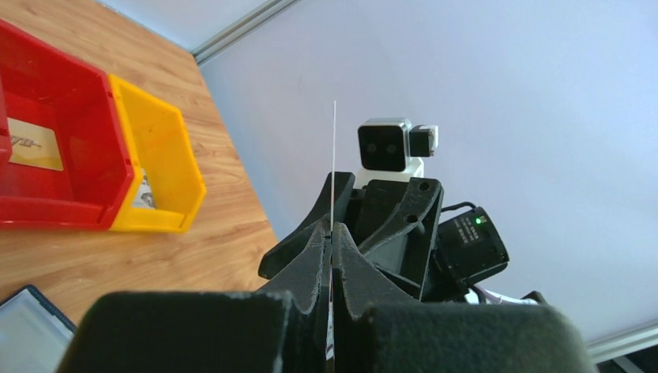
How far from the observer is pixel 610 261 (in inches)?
26.94

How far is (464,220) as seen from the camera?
12.06 inches

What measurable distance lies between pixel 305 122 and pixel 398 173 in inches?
22.58

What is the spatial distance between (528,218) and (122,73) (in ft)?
2.684

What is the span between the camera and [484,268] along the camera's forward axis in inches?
11.49

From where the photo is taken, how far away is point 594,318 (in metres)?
0.698

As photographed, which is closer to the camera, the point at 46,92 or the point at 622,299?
the point at 46,92

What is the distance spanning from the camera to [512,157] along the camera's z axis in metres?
0.719

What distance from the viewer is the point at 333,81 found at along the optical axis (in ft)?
2.657

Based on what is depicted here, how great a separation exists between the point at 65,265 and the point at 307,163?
0.553 m

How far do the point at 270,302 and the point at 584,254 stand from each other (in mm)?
863

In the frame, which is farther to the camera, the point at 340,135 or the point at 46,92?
the point at 340,135

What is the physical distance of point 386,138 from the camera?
0.922ft

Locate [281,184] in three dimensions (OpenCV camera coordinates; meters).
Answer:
(-0.117, -0.005, 0.847)

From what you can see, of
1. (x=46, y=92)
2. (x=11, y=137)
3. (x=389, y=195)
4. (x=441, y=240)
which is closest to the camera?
(x=389, y=195)

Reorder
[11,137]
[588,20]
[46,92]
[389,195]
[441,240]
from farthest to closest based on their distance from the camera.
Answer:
[588,20] → [46,92] → [11,137] → [441,240] → [389,195]

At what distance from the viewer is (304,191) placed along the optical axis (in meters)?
0.834

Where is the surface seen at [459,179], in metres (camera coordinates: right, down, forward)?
(0.287, -0.015, 0.747)

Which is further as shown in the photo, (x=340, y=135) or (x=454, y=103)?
(x=340, y=135)

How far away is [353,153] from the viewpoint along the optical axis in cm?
80.3

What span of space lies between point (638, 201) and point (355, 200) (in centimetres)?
71.3

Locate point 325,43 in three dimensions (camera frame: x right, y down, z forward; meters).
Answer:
(-0.007, -0.339, 0.812)

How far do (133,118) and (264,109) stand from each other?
41.3cm
